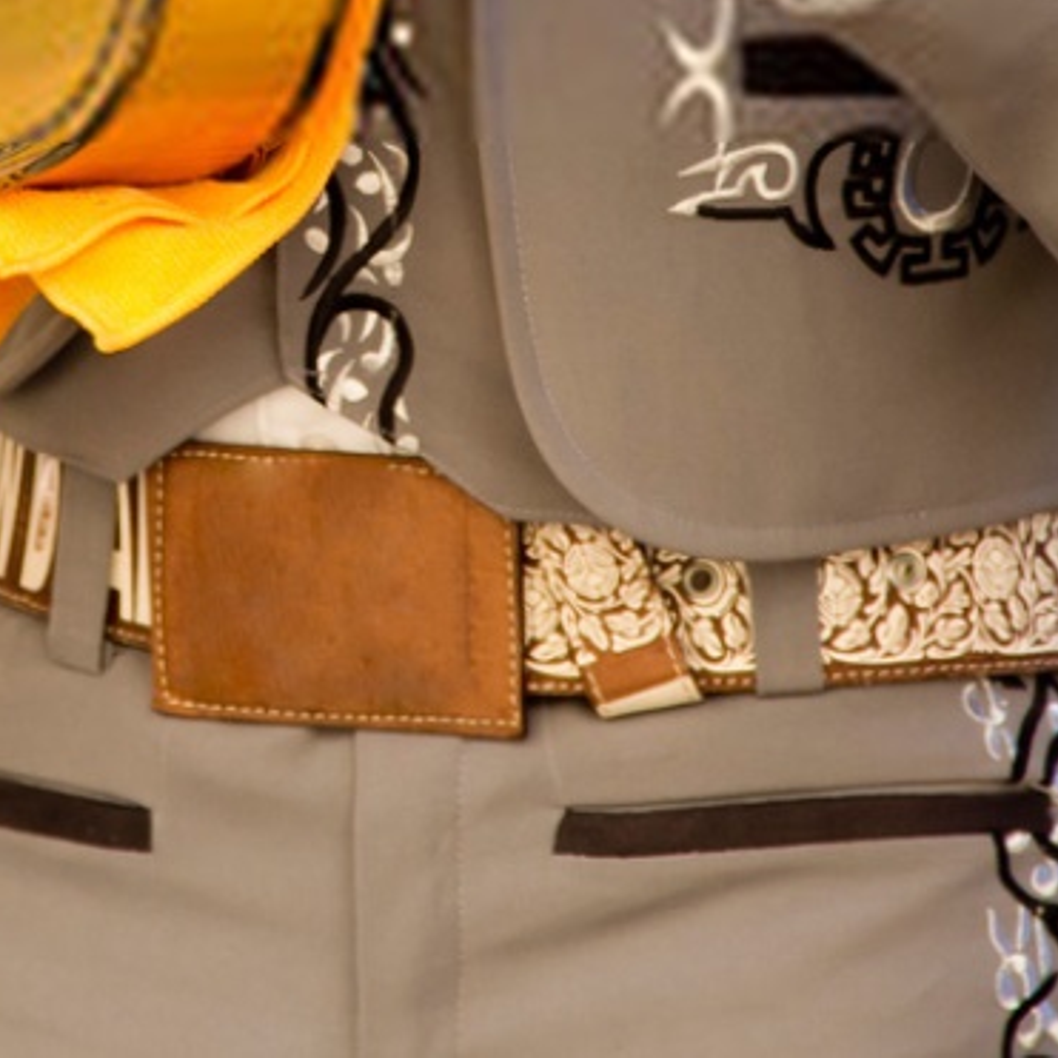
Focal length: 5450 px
(1) Find the true width of the leather belt buckle. No need to be exact. Write numbers in words.
Solution: Eleven centimetres
